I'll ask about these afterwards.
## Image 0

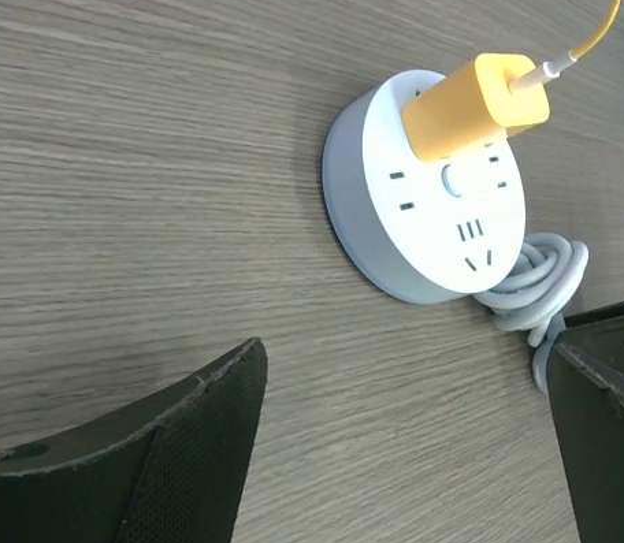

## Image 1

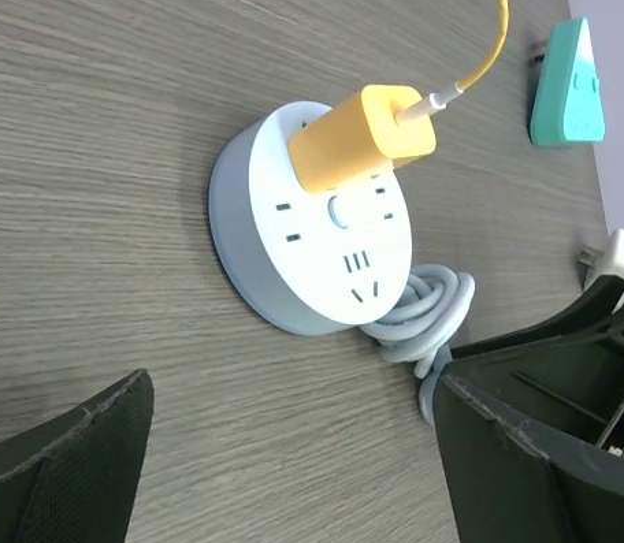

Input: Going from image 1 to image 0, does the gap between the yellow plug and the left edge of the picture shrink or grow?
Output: Grow
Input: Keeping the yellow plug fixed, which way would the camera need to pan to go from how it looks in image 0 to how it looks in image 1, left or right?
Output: Right
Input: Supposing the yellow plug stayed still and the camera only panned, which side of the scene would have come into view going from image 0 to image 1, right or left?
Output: Right
